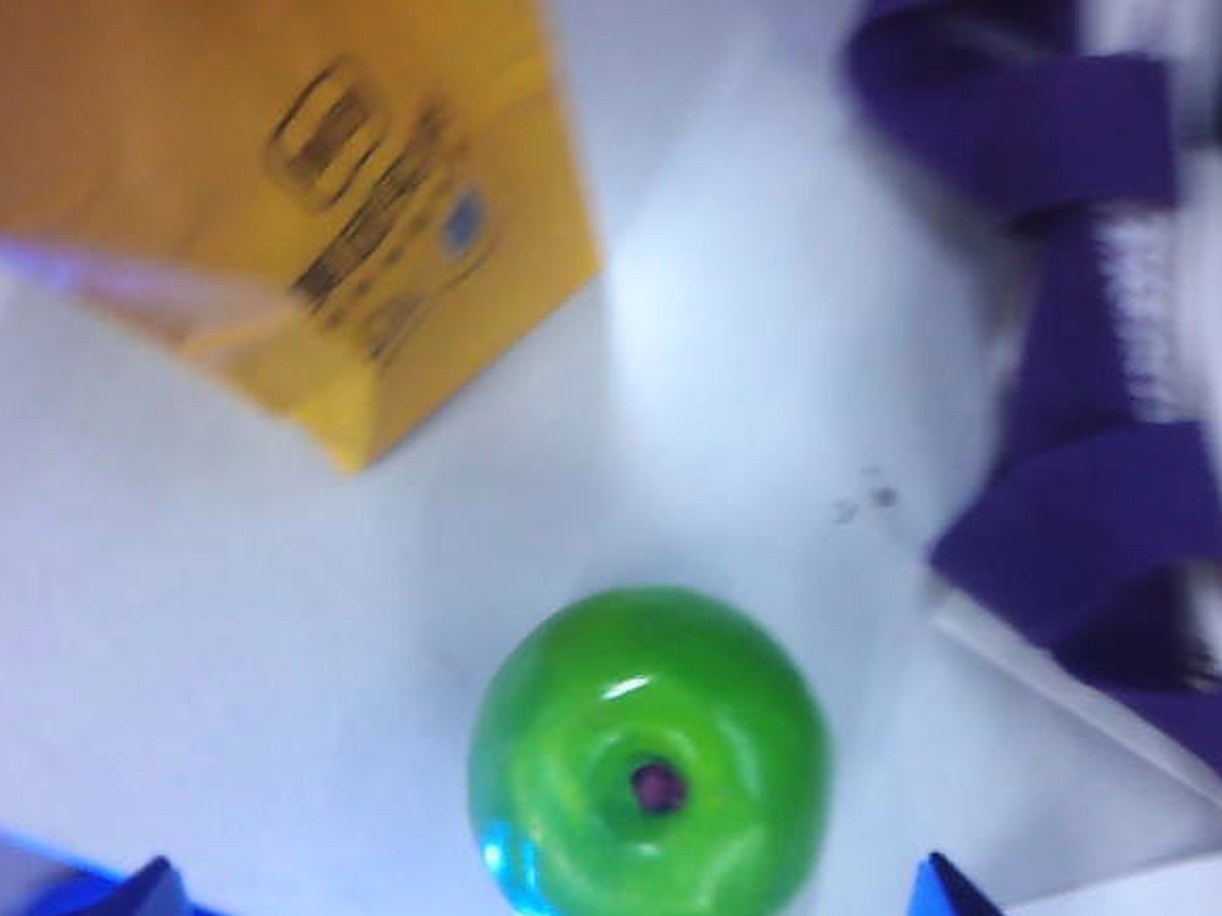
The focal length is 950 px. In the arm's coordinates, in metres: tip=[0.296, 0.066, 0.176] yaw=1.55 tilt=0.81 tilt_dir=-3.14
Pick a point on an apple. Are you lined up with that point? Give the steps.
Apple: at (652, 780)
Where the gripper would land if lowered straight down: (606, 814)
Gap right in the image: about 0.009 m
Gap up in the image: about 0.006 m
Image right, in the arm's axes = (cos(yaw), sin(yaw)) = (cos(1.55), sin(1.55)) = (0.021, 1.000)
Image up, in the arm's axes = (-sin(yaw), cos(yaw)) = (-1.000, 0.021)
Move = gap right * image right + gap up * image up = 0.009 * (0.021, 1.000) + 0.006 * (-1.000, 0.021) = (-0.006, 0.009) m
New position = tip + move = (0.296, 0.066) + (-0.006, 0.009) = (0.290, 0.075) m
Length of the move = sqrt((-0.006)^2 + 0.009^2) = 0.011 m
Lined up (within 0.02 m)? 0.011 < 0.02, so yes
